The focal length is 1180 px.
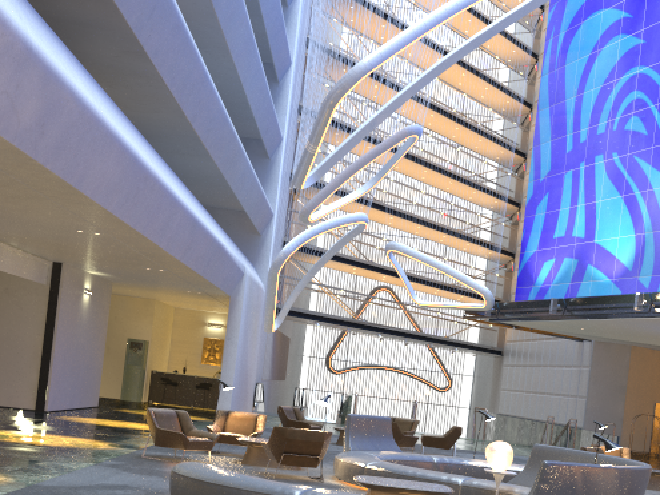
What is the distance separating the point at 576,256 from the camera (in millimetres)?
38139

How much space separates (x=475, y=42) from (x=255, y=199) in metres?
8.83

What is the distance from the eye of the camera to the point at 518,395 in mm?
56545

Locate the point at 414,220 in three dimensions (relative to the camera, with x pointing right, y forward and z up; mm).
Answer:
(3751, 52916, 1165)

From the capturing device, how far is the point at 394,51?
25.0 meters

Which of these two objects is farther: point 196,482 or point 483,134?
point 483,134

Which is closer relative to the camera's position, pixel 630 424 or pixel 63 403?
pixel 63 403

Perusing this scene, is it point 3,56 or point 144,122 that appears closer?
point 3,56

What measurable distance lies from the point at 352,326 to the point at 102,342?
1847 centimetres

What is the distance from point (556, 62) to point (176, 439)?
28050mm

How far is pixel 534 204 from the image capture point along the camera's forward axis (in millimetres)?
41917

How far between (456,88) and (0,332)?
3266cm

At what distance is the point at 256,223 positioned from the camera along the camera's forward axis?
37642 millimetres

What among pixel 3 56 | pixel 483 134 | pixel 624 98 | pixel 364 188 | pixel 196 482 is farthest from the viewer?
pixel 483 134

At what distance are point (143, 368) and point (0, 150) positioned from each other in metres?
27.3

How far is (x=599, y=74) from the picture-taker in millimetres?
38728

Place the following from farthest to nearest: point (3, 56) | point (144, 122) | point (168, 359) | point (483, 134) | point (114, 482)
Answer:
point (483, 134)
point (168, 359)
point (144, 122)
point (114, 482)
point (3, 56)

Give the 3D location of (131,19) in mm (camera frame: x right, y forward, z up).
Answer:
(-2681, 16651, 3063)

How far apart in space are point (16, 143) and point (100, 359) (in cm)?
2084

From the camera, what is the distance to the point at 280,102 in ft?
133

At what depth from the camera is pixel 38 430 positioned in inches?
837

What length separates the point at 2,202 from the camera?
671 inches

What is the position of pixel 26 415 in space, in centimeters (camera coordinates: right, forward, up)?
(-641, 2506, -355)
